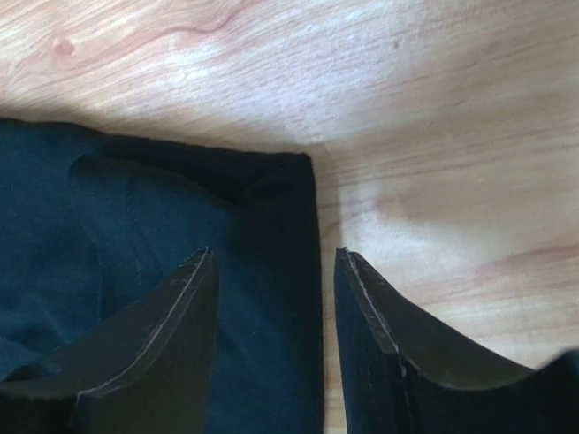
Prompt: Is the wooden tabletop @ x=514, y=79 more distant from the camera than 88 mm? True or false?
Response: True.

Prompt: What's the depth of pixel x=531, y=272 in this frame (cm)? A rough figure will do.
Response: About 15 cm.

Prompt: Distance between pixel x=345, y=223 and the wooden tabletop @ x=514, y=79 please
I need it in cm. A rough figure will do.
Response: About 6 cm.

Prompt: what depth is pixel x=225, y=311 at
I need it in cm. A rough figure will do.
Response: About 19 cm.

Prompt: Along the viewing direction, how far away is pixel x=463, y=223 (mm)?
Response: About 153 mm.

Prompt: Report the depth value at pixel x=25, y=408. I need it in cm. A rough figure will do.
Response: About 4 cm.

